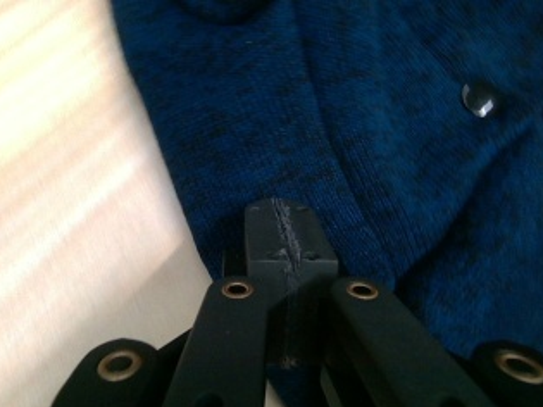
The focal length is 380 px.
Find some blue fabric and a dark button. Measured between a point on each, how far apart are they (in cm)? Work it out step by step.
Blue fabric: at (302, 90), depth ≈ 11.1 cm
Dark button: at (480, 95), depth ≈ 12.4 cm
Difference in the image plane ≈ 6.2 cm
Depth difference = 12.4 - 11.1 = 1.3 cm
Distance = sqrt(difference in the image plane^2 + depth difference^2) = sqrt(6.2^2 + 1.3^2) = 6.3 cm
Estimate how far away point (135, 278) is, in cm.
11.1
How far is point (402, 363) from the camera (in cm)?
5.4
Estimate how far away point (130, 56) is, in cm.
13.0
